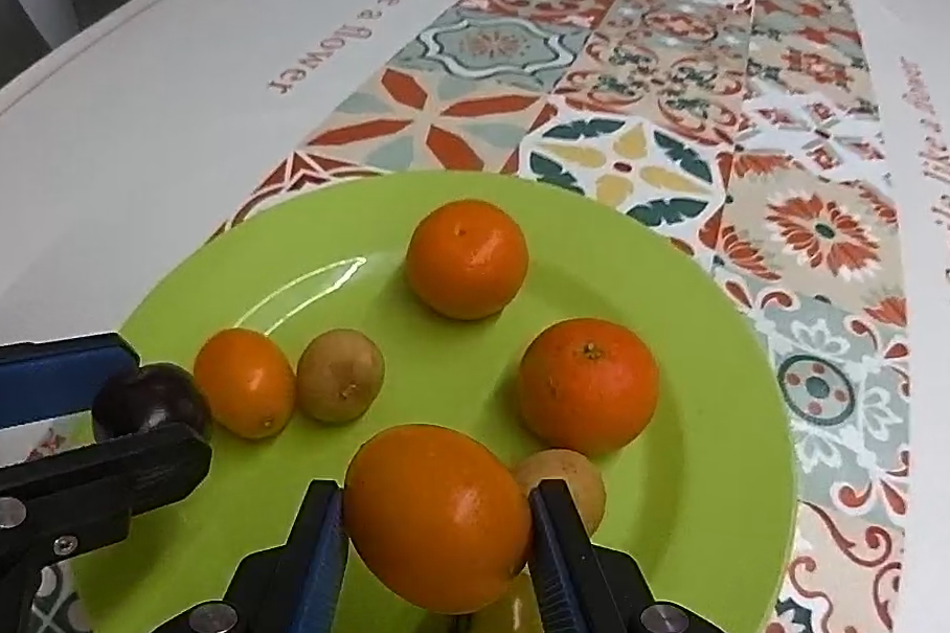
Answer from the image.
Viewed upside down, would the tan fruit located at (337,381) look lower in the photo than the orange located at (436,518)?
yes
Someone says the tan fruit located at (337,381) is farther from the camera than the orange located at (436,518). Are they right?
yes
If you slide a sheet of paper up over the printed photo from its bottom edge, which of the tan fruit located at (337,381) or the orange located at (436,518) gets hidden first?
the orange
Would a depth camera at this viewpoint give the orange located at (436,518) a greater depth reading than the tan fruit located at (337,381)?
no
